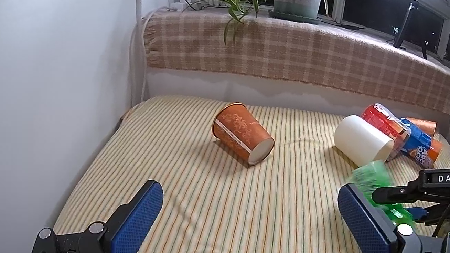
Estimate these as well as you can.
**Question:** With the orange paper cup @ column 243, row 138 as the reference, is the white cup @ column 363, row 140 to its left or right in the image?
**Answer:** right

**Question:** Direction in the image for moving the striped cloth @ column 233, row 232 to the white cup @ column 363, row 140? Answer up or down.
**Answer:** up

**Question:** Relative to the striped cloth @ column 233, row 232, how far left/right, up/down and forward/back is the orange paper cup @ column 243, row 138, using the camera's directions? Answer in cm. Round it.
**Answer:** right: 1; up: 11; forward: 8

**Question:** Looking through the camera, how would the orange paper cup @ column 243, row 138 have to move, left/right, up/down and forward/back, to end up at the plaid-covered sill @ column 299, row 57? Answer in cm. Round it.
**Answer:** right: 12; up: 17; forward: 14

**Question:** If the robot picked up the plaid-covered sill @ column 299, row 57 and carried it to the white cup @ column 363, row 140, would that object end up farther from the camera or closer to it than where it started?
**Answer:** closer

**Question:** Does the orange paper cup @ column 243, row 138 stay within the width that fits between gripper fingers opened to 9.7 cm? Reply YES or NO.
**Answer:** YES

